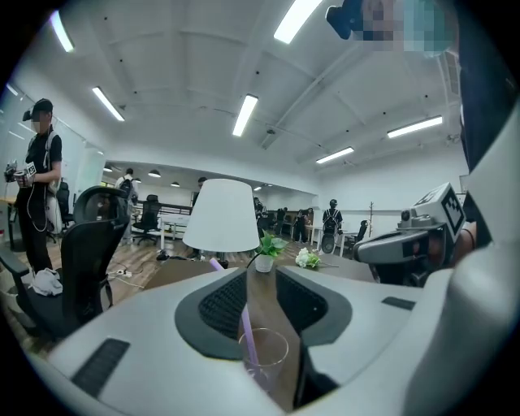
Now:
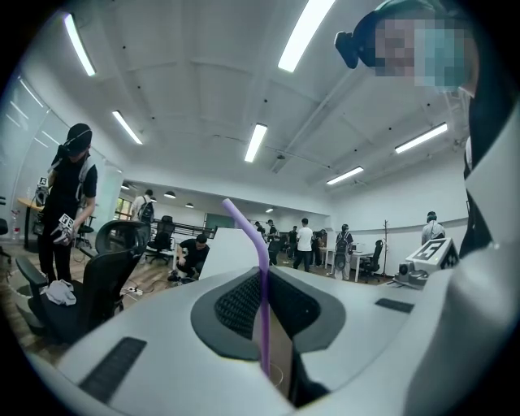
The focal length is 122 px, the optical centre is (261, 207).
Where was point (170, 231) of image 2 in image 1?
[156, 211]
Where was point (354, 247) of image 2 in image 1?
[340, 226]
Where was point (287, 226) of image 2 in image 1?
[274, 204]
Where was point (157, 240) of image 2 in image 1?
[143, 220]
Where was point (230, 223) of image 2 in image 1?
hidden
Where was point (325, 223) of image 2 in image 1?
[312, 201]
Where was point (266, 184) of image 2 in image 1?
[254, 161]
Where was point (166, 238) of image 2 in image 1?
[153, 218]
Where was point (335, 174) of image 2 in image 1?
[326, 153]
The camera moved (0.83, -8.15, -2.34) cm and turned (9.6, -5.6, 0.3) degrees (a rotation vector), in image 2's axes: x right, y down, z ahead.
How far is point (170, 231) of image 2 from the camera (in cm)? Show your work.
In image 1: (156, 211)
Lens distortion: too large to triangulate
Depth ≈ 292.7 cm
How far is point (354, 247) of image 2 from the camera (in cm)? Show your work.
In image 1: (340, 226)
Lens distortion: too large to triangulate
Depth ≈ 331.7 cm
